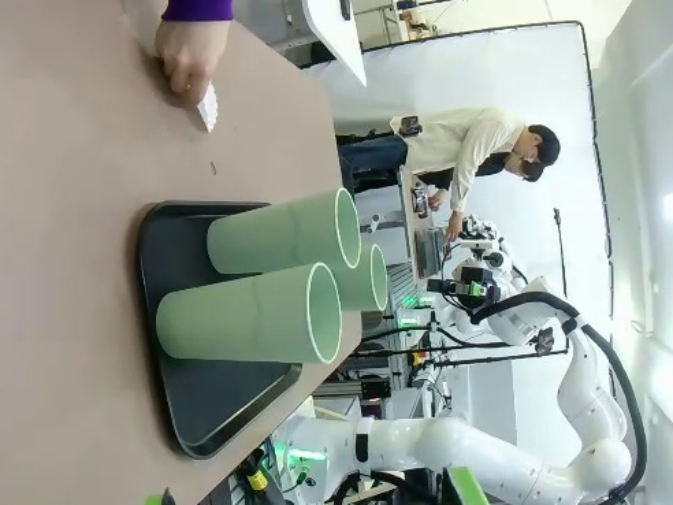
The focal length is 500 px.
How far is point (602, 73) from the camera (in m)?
3.71
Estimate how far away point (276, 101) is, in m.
0.83
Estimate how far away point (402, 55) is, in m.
3.53
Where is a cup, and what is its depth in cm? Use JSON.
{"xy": [279, 315], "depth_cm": 38.1}
